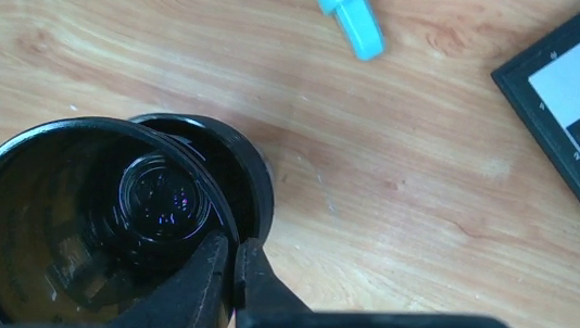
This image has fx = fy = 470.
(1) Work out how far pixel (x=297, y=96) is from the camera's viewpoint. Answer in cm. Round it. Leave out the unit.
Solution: 32
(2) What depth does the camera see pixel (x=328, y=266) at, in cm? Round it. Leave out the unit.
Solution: 33
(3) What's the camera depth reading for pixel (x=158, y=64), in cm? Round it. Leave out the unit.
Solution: 33
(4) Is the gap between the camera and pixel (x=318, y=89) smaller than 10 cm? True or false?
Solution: False.
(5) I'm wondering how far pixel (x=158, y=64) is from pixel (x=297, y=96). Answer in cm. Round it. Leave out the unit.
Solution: 10
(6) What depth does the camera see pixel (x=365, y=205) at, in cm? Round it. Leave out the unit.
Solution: 32
